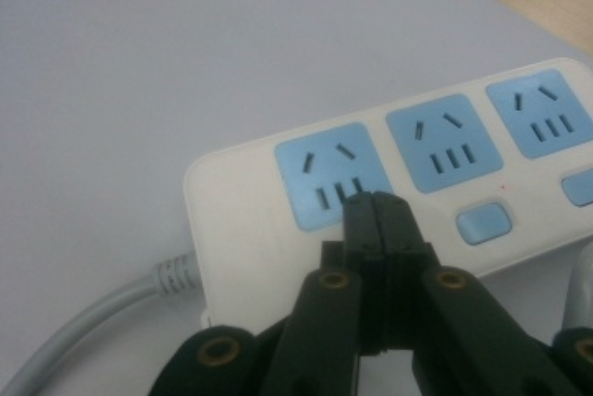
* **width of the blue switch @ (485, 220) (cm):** 1
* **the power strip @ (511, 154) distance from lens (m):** 0.13
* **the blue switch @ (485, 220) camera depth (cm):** 12
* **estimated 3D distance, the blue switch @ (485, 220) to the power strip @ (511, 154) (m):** 0.03
